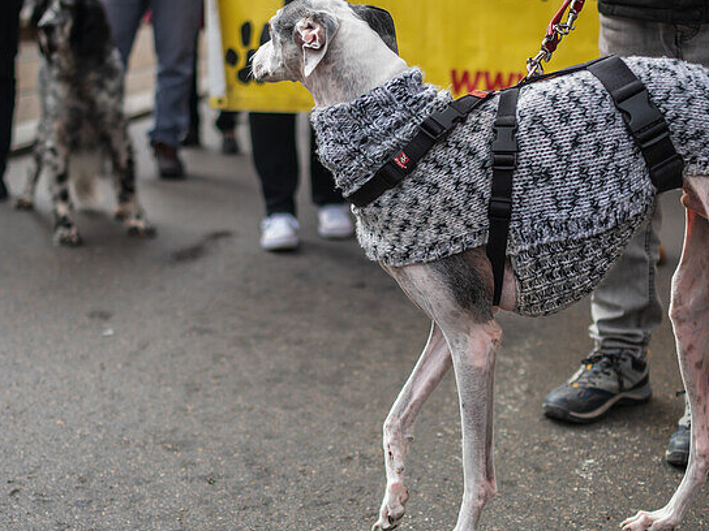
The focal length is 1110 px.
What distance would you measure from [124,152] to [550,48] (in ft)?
12.8

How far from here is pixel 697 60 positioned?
3.21m

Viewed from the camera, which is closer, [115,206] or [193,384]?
[193,384]

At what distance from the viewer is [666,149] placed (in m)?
2.36

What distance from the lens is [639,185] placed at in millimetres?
2396

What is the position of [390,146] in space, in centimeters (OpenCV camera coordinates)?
(8, -26, 244)

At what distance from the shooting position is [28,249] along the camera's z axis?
5.75 m

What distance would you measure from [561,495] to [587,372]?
0.70 m

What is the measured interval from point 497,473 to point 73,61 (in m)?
3.79

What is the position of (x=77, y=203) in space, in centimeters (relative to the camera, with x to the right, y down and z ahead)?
(-159, -36, 646)

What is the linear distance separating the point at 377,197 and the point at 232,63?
3268mm

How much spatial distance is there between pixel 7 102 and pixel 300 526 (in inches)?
177

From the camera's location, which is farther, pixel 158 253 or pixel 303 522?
pixel 158 253

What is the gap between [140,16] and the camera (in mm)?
7176

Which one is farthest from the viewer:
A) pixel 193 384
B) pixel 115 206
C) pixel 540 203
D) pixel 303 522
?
pixel 115 206

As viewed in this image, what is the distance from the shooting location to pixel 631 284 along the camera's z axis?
3.65m

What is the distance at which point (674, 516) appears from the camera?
2853 mm

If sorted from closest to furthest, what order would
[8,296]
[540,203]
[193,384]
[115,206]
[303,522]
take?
[540,203] < [303,522] < [193,384] < [8,296] < [115,206]

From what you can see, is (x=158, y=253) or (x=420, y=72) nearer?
(x=420, y=72)

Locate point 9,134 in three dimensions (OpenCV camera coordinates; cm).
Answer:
(-208, -79, 680)

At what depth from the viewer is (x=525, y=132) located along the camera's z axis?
2.38 meters

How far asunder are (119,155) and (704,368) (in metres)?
4.07

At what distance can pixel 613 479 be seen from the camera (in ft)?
10.5
